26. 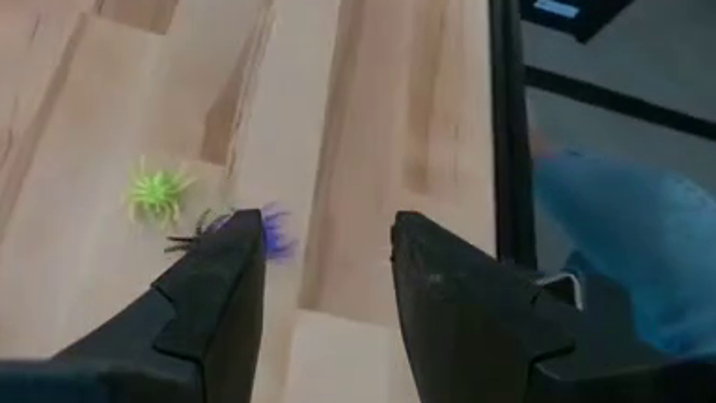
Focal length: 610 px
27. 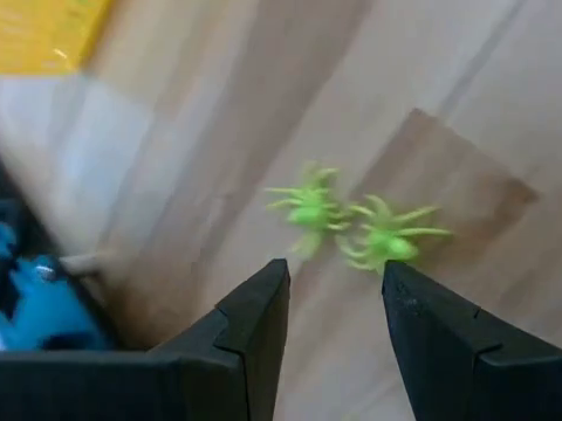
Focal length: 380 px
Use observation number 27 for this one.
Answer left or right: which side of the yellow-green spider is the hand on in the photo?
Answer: left
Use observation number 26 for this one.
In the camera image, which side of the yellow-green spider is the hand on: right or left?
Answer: right
